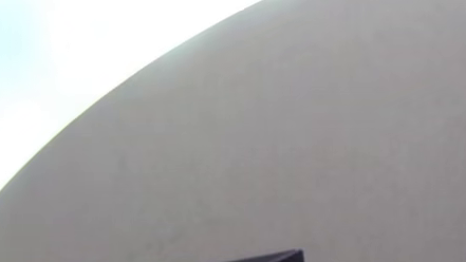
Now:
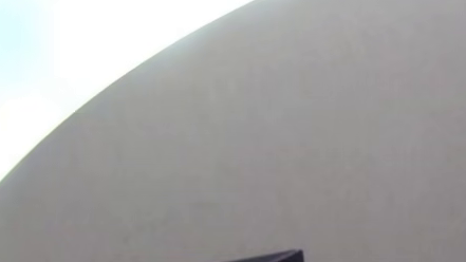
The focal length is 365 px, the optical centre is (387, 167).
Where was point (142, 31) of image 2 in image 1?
[143, 32]
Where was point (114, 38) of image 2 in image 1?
[114, 40]
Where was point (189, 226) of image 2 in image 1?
[196, 239]
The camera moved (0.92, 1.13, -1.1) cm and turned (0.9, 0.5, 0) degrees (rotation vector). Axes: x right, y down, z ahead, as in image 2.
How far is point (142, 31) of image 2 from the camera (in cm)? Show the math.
Match in image 1: (143, 32)
Lens distortion: too large to triangulate
Estimated depth: about 27.8 cm
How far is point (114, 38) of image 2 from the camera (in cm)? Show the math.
Match in image 1: (114, 40)
Lens distortion: too large to triangulate
Estimated depth: about 27.2 cm
